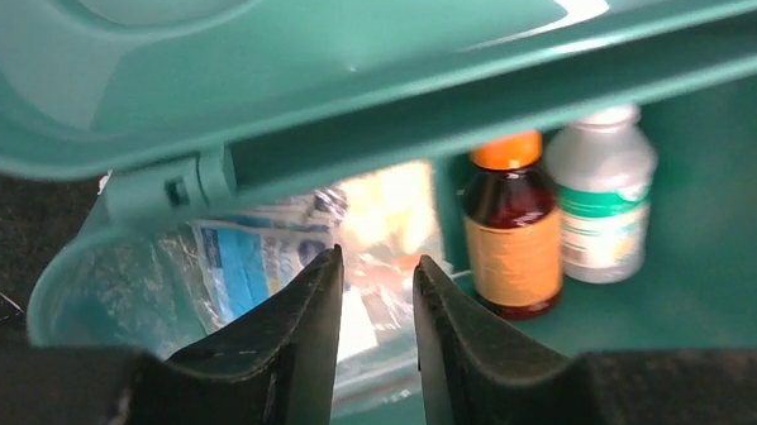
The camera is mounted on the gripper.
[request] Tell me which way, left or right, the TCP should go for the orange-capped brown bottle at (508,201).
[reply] right
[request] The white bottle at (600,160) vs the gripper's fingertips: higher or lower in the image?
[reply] higher
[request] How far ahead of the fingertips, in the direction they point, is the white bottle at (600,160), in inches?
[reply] roughly 2.7 inches
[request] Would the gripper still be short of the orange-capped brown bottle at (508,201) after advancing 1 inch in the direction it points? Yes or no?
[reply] yes
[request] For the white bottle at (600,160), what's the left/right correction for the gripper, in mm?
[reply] right 96 millimetres
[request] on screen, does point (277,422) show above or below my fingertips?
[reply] below
